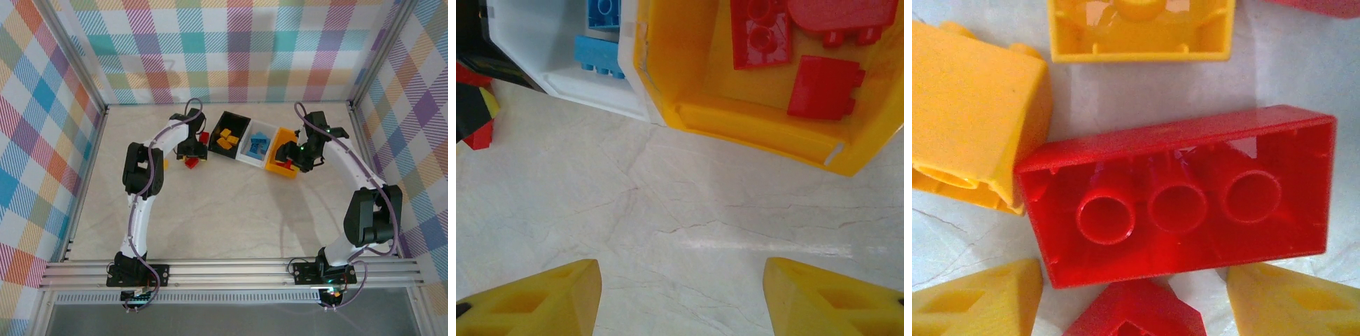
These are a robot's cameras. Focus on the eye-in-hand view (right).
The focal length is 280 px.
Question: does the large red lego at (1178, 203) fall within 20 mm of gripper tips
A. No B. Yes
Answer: A. No

